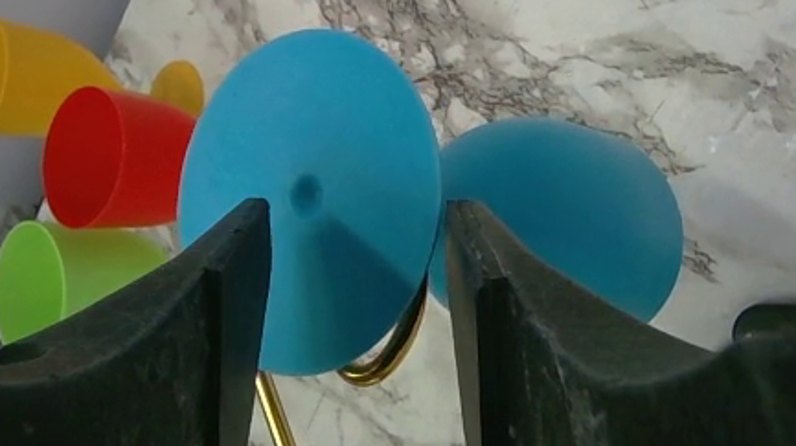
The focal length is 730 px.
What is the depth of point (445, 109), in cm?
46.5
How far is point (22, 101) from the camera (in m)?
0.484
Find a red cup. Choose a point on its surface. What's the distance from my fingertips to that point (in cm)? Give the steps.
Where the fingertips would meet: at (358, 209), depth: about 14.9 cm
Red cup: at (90, 171), depth: about 44.7 cm
Ahead = object depth - fingertip depth = 44.7 - 14.9 = 29.8 cm
Right of the fingertips: about -17.9 cm
Down from the fingertips: about 1.3 cm
Total distance = sqrt(ahead^2 + right^2 + down^2) = sqrt(29.8^2 + (-17.9)^2 + 1.3^2) = 34.8 cm
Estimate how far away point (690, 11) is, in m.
0.382
